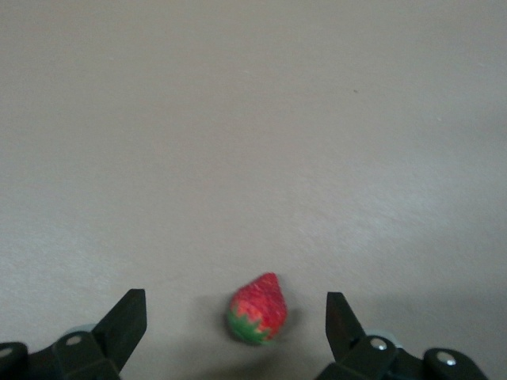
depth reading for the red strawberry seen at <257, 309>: 15.5 centimetres
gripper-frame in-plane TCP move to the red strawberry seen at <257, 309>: right 1.1 centimetres / up 0.5 centimetres
